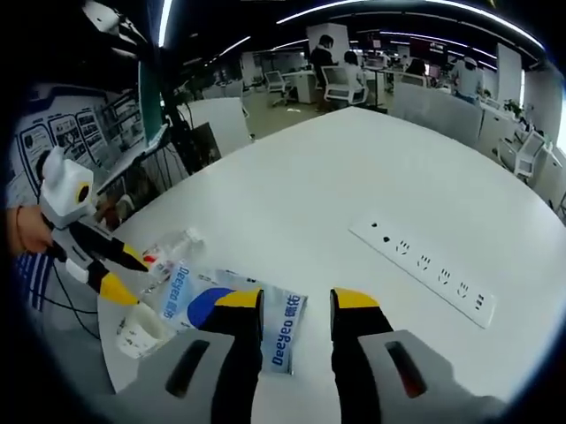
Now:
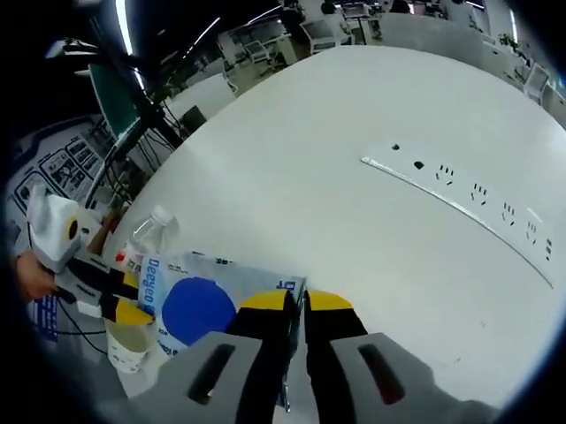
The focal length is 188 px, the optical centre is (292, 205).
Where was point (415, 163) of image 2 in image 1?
[384, 238]
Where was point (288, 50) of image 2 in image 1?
[303, 88]
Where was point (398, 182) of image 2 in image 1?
[369, 249]
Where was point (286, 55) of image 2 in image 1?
[300, 91]
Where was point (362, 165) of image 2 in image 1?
[349, 234]
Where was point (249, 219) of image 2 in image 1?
[270, 255]
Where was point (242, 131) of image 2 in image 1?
[264, 180]
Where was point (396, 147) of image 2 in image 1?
[375, 224]
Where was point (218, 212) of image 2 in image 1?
[244, 244]
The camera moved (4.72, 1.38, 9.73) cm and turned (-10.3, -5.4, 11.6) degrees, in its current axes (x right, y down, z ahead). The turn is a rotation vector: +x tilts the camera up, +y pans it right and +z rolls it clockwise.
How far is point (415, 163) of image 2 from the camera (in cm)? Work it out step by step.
In image 1: (384, 238)
Lens distortion: too large to triangulate
Depth by eye ≈ 15.4 cm
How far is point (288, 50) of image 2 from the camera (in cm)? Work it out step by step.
In image 1: (303, 88)
Lens distortion: too large to triangulate
Depth by eye ≈ 289.6 cm
